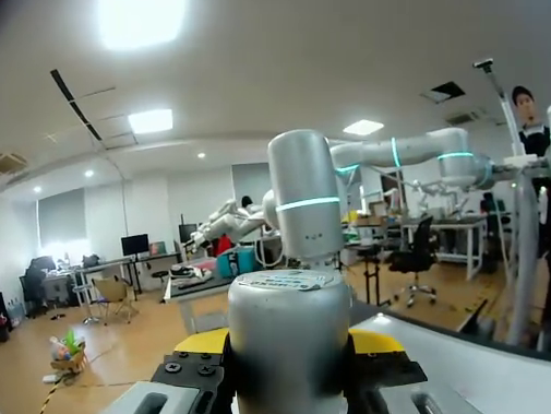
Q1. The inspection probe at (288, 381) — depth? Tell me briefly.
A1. The estimated depth of the inspection probe at (288, 381) from the camera is 6.4 cm.

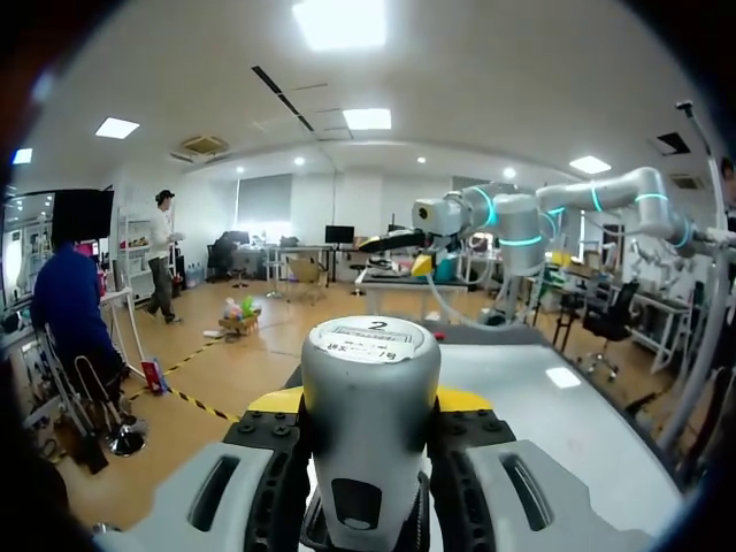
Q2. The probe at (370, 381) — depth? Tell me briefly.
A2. The estimated depth of the probe at (370, 381) from the camera is 6.4 cm.

